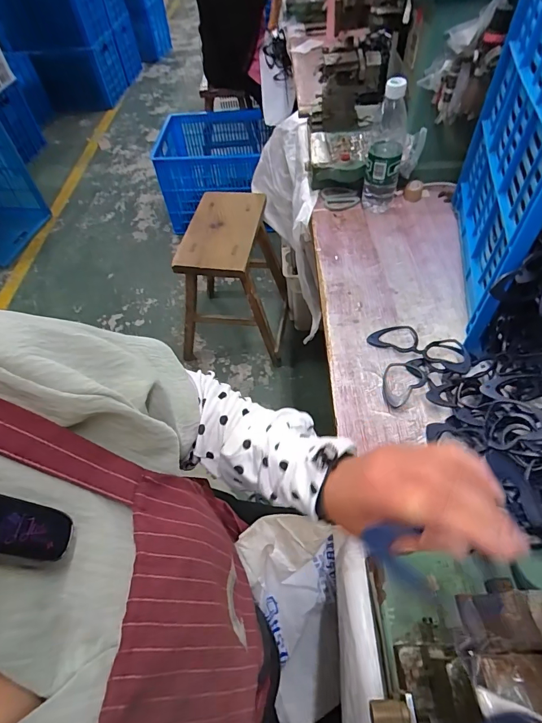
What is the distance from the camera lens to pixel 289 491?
313 millimetres

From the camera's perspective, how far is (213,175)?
1.777m

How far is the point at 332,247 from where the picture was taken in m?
0.747

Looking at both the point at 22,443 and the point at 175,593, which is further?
the point at 175,593

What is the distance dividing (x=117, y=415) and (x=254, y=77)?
2079 mm

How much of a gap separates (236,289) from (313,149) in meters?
0.934

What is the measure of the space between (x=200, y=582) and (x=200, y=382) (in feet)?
0.597

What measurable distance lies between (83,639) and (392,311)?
57.8cm

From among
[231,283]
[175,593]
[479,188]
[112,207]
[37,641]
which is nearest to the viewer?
[37,641]

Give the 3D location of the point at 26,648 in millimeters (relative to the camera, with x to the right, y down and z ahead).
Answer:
(-110, 129, 172)

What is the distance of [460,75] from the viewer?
67.2 cm

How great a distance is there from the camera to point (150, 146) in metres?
2.476

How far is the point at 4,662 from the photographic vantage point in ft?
0.538

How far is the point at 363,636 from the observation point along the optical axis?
1.262 ft

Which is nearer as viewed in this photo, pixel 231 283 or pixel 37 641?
pixel 37 641

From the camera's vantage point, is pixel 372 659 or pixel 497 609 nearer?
pixel 497 609

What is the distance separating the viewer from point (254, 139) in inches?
81.76

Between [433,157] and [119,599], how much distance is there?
36.95 inches

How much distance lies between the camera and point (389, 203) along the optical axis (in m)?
0.807

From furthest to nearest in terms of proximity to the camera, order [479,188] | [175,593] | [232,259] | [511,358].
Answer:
[232,259] → [479,188] → [511,358] → [175,593]

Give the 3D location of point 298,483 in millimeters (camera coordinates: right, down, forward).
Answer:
(22, 97, 303)

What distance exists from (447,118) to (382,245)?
28.1 cm

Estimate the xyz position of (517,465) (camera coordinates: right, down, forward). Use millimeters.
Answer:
(273, 115, 423)
